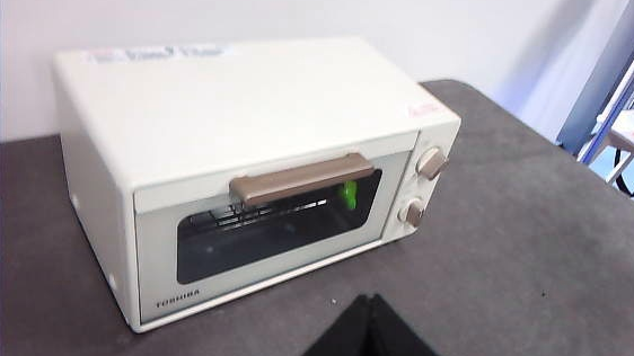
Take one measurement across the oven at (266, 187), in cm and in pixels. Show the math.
Actual size: about 26.7 cm
Endpoints: (250, 43), (278, 282)
Size in pixels = sqrt((278 - 250)^2 + (282 - 43)^2) = 241 px
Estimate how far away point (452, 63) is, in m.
1.15
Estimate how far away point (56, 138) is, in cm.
70.3
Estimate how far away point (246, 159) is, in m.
0.42
